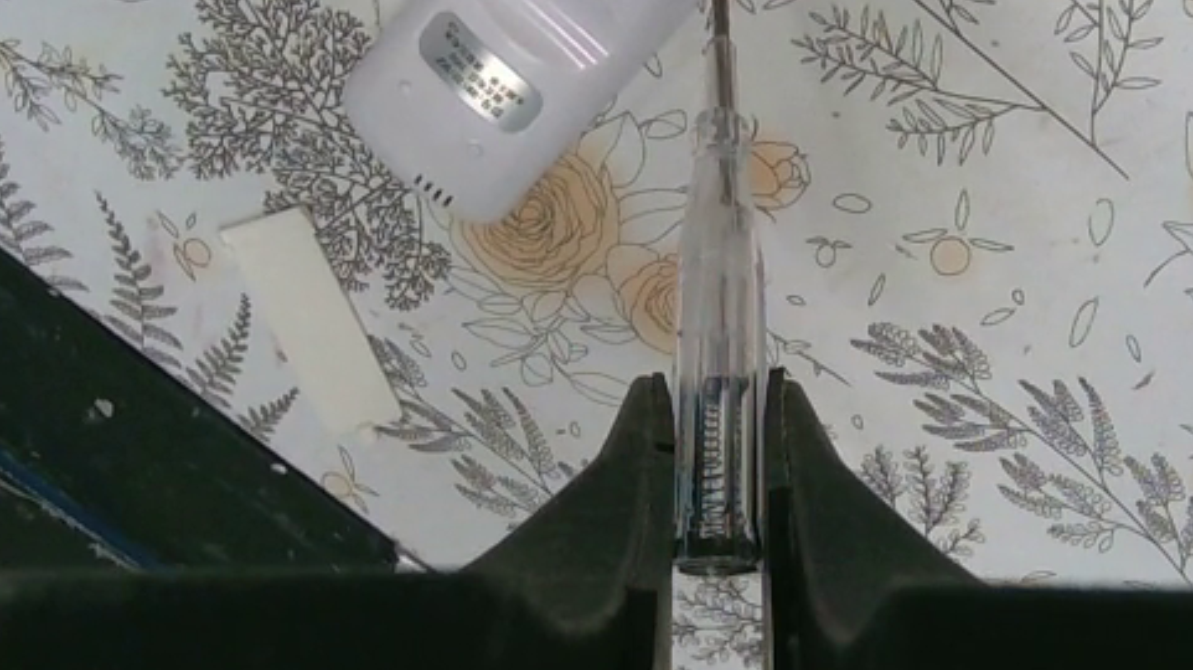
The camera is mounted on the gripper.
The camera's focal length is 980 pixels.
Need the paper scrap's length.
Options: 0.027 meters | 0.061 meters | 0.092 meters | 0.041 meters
0.061 meters
